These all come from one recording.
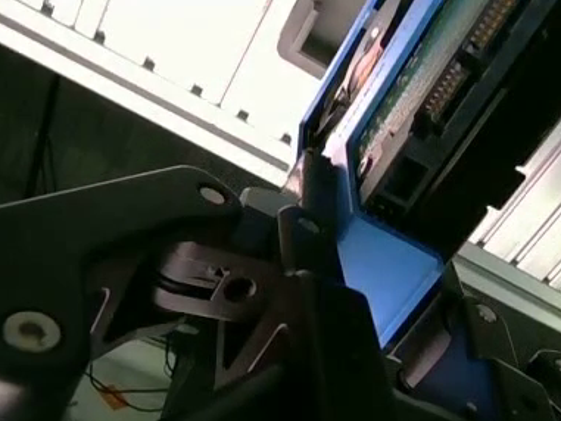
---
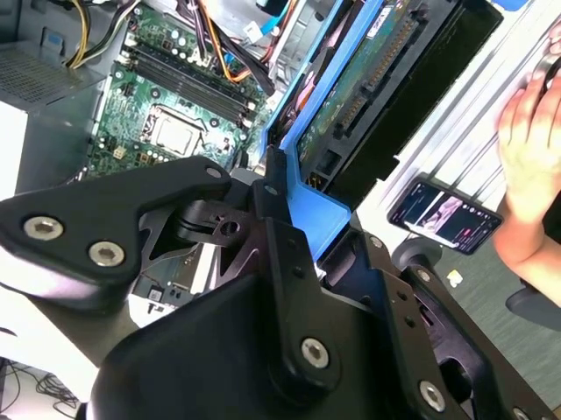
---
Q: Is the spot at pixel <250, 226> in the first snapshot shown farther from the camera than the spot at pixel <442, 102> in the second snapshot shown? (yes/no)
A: no
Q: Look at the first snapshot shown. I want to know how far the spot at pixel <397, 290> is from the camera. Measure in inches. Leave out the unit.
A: 5
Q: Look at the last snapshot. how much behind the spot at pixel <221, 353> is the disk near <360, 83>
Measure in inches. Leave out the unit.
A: 2
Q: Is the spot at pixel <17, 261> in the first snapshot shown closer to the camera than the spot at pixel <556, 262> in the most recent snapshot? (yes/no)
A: yes
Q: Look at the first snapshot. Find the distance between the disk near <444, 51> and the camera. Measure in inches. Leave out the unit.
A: 5
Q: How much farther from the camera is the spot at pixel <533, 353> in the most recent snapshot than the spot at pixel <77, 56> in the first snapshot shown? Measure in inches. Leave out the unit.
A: 59
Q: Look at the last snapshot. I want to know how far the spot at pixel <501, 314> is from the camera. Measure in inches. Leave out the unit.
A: 71
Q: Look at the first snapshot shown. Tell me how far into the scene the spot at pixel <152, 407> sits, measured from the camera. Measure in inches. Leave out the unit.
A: 61
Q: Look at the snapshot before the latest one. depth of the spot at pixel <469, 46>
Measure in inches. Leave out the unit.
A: 5
